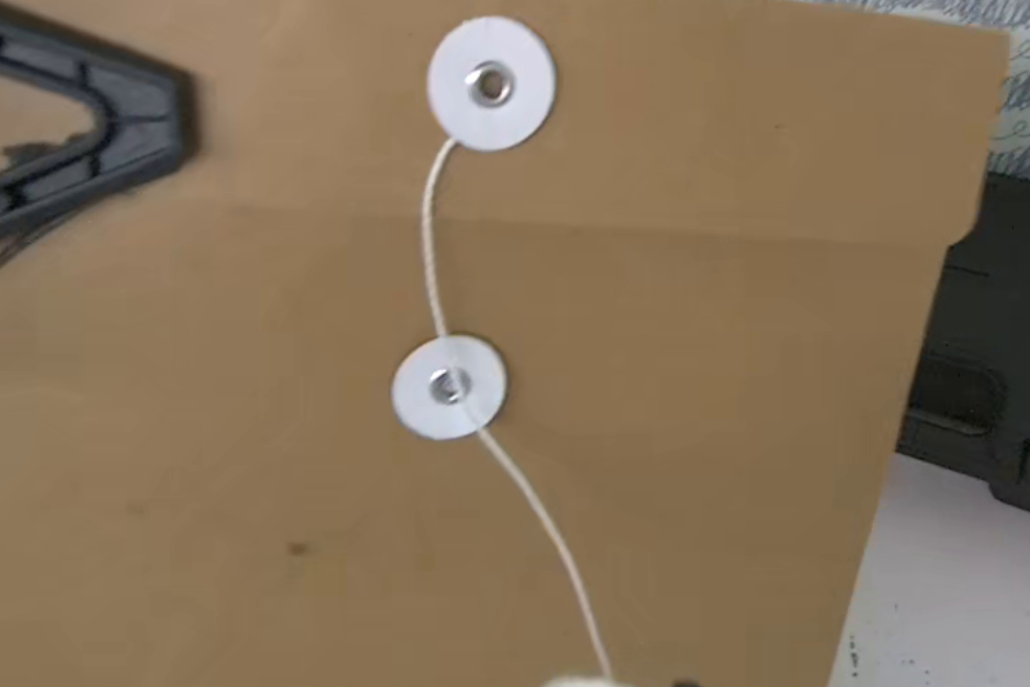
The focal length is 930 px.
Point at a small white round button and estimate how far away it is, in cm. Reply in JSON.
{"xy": [495, 69], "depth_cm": 17.7}
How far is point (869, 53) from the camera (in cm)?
19.6
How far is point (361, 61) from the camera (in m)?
0.171
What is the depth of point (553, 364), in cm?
19.8
